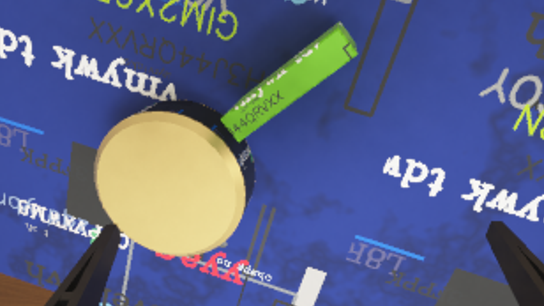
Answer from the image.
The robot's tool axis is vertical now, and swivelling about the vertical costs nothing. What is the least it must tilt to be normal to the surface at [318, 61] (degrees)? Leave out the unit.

1

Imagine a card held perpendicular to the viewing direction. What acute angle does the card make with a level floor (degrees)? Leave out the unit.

22

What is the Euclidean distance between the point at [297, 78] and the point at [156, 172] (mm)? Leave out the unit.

92

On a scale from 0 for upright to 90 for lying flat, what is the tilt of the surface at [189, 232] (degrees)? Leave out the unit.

90

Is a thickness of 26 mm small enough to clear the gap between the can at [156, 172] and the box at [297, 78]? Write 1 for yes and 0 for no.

0

